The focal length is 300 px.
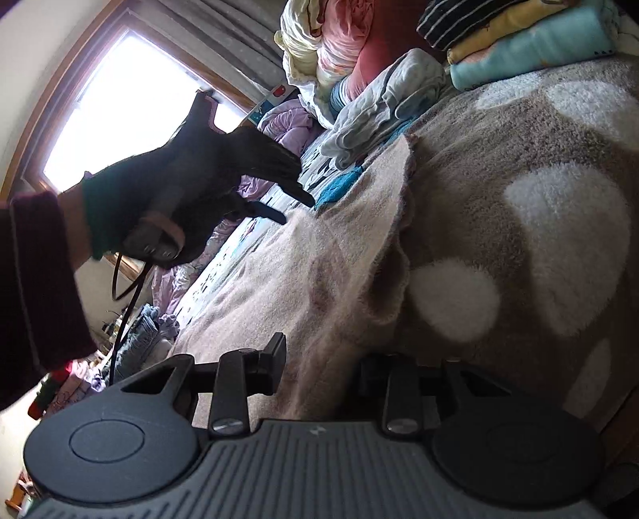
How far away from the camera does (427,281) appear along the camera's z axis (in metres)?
0.144

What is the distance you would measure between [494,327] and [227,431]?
4.12 inches

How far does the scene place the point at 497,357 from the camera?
3.80 inches

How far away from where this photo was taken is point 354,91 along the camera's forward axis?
2.076ft

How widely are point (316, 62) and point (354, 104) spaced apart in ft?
1.793

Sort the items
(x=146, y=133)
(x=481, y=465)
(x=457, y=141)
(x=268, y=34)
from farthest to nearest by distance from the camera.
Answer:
(x=146, y=133) > (x=268, y=34) > (x=457, y=141) > (x=481, y=465)

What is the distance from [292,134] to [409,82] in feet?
4.020

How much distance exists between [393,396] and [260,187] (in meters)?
1.575

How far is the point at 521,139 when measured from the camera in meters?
0.137

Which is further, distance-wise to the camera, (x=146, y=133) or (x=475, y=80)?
(x=146, y=133)

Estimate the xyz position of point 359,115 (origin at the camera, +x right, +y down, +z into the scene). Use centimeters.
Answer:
(6.7, -24.0, 41.7)

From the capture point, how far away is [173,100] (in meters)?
1.688

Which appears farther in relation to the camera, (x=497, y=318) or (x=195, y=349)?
(x=195, y=349)

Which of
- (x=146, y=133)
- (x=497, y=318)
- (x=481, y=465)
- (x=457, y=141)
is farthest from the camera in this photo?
(x=146, y=133)

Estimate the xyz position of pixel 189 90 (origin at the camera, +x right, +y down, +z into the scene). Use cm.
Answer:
(-89.4, -126.7, 168.7)

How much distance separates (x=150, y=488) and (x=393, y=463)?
0.044 meters

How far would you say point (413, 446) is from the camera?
1.93 inches

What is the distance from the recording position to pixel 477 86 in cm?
23.2

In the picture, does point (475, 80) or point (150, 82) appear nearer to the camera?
point (475, 80)

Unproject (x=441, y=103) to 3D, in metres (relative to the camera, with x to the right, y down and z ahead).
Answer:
(0.140, -0.187, 0.276)

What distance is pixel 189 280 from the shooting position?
1.616 m

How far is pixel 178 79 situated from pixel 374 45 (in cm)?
183.0

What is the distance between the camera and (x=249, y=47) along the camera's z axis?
150.9cm
